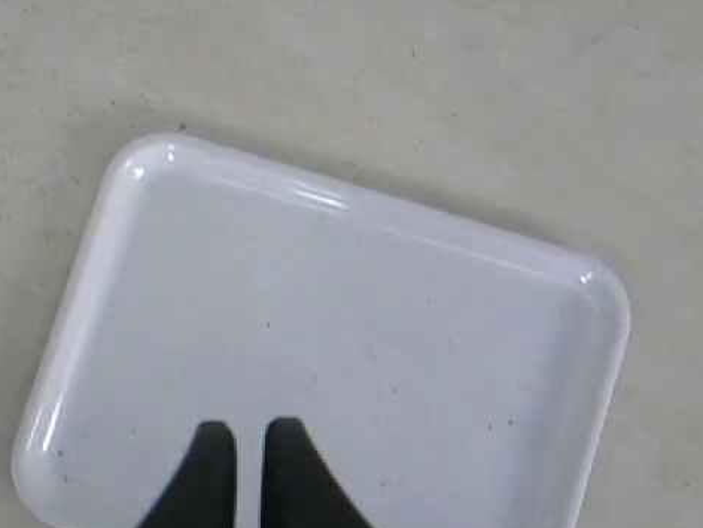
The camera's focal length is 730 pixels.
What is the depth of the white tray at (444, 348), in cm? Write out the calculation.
True span ≈ 26.4 cm
Edge pixels: (60, 314), (589, 468)
Span in pixels = √((589 - 60)² + (468 - 314)²) = 551 px
Depth = focal length × true span / span in pixels = 730 × 26.4 / 551 = 35.0 cm
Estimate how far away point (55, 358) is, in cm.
35.4
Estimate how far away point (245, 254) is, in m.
0.361
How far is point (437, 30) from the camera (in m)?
0.371
